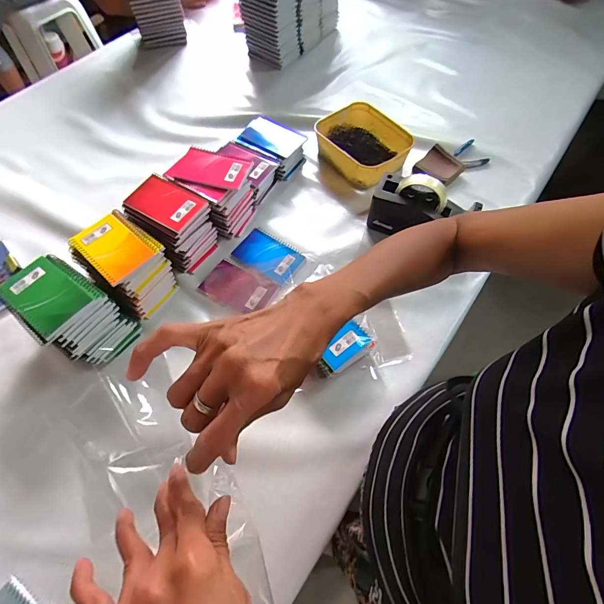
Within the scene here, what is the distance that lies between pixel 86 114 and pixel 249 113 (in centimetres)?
44.1

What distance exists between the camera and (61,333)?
516mm

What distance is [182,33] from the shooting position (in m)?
1.101

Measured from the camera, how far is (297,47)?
1049 millimetres

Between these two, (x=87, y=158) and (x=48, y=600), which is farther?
(x=87, y=158)

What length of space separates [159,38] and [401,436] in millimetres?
1308

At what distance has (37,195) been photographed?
81.1 centimetres

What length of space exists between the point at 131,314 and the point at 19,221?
0.379m

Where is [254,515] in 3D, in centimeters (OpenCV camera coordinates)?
(-6.8, 30.5, 50.9)

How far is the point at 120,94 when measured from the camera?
100.9cm

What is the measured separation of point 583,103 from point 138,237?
145.3 cm

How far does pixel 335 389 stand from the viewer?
0.592 m

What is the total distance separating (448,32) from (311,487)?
1384 millimetres

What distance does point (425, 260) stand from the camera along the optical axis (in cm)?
34.3

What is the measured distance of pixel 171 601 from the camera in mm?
166

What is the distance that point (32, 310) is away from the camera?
52.2 cm

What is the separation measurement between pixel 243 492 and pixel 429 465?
11.33 inches

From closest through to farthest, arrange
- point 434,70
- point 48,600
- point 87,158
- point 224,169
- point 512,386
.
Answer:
point 512,386 → point 48,600 → point 224,169 → point 87,158 → point 434,70

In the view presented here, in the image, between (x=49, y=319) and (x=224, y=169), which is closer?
(x=49, y=319)

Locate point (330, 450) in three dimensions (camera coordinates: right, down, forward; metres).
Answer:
(0.044, 0.230, 0.552)

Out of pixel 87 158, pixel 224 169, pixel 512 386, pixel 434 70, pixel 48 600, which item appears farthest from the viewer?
pixel 434 70

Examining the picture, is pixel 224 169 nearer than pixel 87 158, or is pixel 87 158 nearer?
pixel 224 169

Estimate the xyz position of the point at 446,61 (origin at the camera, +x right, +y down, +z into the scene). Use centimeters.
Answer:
(43.6, -72.8, 107.9)
